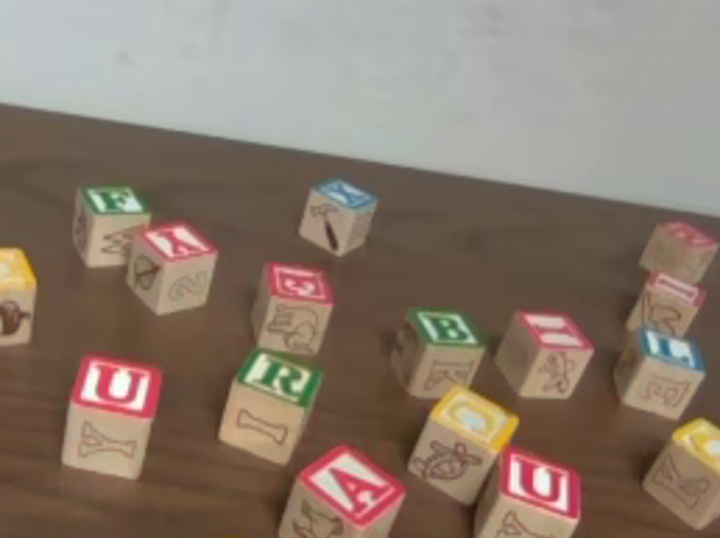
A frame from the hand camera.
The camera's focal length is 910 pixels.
How much jaw opening does the green-faced cube at (277, 383) require?
a) 6.5 cm
b) 3.2 cm
c) 26.0 cm
d) 13.0 cm
b
